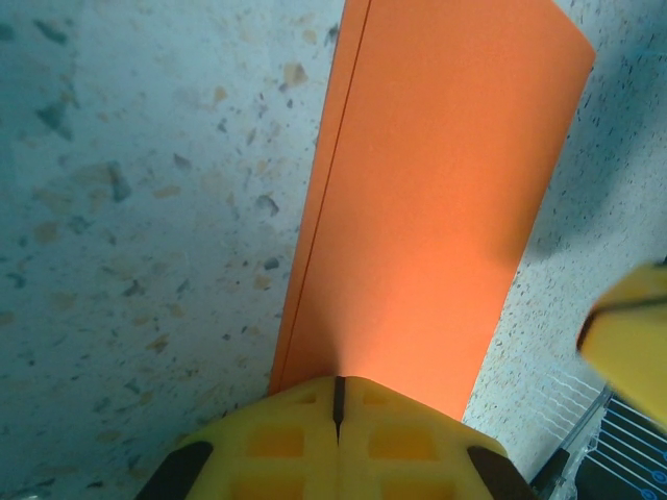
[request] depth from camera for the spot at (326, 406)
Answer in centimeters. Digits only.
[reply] 7.4
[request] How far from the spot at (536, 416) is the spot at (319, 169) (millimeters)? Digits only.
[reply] 279
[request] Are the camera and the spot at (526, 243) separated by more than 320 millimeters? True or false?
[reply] False
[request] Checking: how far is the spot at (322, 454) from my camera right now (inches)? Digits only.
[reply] 2.4
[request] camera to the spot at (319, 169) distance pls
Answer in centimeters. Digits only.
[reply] 6.8
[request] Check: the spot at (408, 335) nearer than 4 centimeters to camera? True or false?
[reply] False
